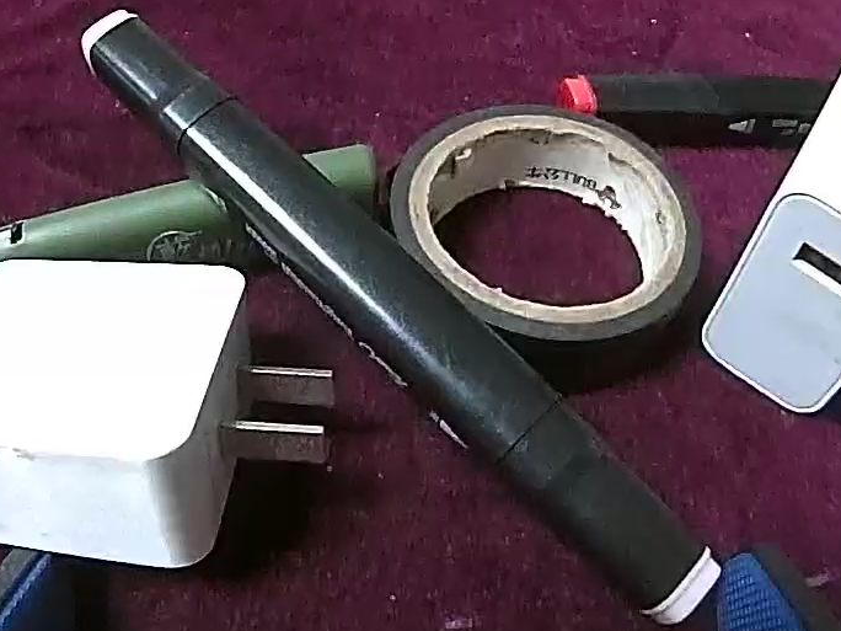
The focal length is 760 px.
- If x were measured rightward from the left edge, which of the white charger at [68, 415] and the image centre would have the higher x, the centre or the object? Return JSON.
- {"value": "the centre"}
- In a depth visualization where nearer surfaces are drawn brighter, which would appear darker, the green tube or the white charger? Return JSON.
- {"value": "the green tube"}
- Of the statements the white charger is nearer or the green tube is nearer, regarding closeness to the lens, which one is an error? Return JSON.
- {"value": "the green tube is nearer"}
